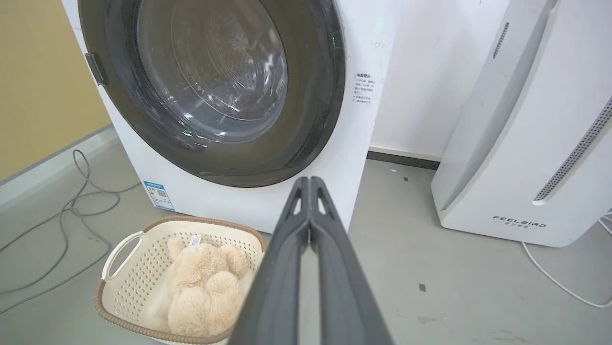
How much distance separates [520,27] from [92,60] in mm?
843

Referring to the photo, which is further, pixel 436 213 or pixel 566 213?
pixel 436 213

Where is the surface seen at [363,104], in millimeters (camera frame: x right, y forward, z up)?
(97, 391, 109)

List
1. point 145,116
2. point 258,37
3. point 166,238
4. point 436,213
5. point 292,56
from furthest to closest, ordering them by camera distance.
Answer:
point 436,213, point 166,238, point 145,116, point 258,37, point 292,56

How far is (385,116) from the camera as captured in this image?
2.977 feet

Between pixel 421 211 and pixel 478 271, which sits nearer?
pixel 478 271

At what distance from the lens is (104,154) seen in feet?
3.41

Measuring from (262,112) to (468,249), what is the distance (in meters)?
0.71

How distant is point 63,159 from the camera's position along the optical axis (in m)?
0.94

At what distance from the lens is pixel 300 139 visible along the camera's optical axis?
0.42m

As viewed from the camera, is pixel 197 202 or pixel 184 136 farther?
pixel 197 202

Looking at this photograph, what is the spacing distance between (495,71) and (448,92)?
0.842 feet

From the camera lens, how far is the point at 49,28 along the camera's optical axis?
782 millimetres

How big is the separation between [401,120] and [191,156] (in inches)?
29.32

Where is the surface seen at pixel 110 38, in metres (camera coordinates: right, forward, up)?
(-0.354, 0.414, 0.240)

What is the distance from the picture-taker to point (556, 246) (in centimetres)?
66.8

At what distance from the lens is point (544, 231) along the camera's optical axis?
0.64 metres

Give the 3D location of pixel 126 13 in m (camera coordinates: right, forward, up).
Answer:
(-0.313, 0.399, 0.276)

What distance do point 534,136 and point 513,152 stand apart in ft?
0.17

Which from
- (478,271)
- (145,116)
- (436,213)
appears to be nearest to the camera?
(145,116)

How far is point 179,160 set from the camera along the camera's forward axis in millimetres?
531

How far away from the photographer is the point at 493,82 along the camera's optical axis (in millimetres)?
548

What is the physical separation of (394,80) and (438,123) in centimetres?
23.5
